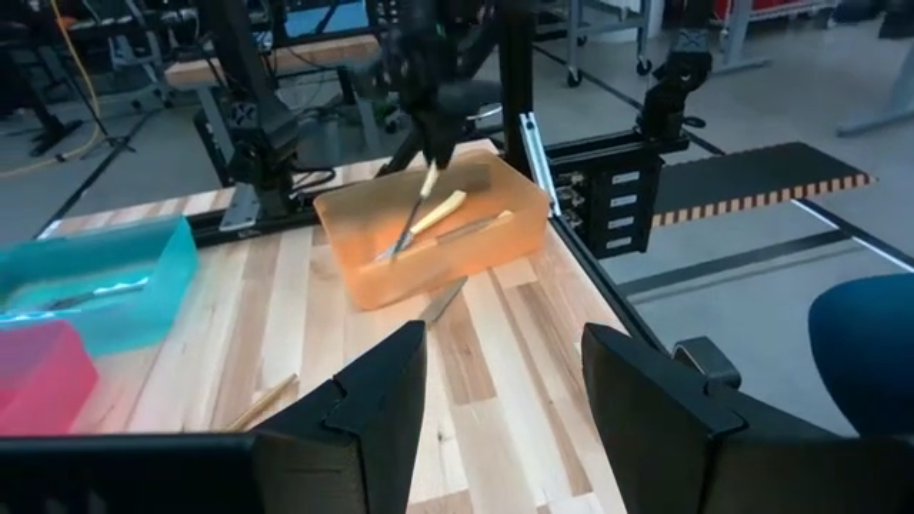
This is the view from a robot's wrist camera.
| fingertip-to-wooden stick located at (274, 393) distance (mm) | 390 |
